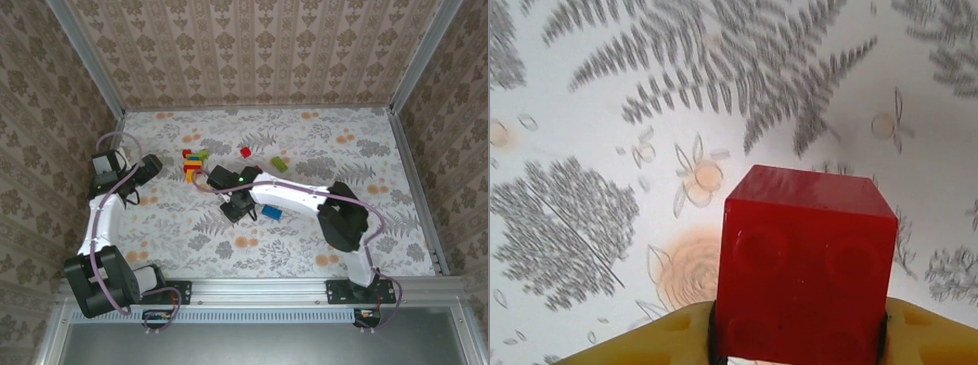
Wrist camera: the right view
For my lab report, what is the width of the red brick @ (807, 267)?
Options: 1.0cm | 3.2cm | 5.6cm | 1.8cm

3.2cm

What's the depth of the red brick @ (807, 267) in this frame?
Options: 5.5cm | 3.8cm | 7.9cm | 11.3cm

7.9cm

